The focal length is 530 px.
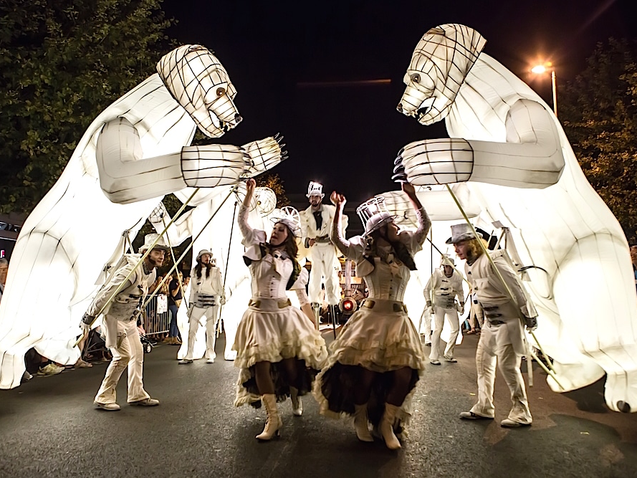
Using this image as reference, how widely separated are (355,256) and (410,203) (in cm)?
132

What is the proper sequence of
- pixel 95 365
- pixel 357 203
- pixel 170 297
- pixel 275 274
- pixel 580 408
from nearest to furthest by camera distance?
1. pixel 275 274
2. pixel 580 408
3. pixel 95 365
4. pixel 170 297
5. pixel 357 203

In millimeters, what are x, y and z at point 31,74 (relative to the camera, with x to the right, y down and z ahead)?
(-3902, -2238, 7238)

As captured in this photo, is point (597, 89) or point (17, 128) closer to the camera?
point (17, 128)

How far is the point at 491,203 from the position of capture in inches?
148

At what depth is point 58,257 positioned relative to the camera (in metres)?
3.60

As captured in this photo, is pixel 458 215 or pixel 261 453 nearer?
pixel 261 453

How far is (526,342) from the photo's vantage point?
3.90 metres

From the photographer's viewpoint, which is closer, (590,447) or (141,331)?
(590,447)

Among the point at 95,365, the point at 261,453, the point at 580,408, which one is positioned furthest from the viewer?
the point at 95,365

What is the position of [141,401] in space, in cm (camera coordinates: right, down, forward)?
(-157, 145, 474)

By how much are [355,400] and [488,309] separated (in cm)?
132

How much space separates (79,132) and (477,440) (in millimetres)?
7166

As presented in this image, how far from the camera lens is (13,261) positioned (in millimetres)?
3558

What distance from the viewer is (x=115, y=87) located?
8618mm

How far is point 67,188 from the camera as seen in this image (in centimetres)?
368

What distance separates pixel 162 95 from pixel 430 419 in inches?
126

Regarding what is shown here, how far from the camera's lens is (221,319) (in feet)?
28.0

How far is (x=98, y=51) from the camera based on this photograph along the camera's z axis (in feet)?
27.2

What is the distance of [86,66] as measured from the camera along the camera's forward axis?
26.6 feet

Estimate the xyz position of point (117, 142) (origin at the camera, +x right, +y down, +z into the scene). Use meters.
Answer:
(-1.29, -0.62, 3.42)

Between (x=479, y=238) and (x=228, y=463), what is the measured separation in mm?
1997

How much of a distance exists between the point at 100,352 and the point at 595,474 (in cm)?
694
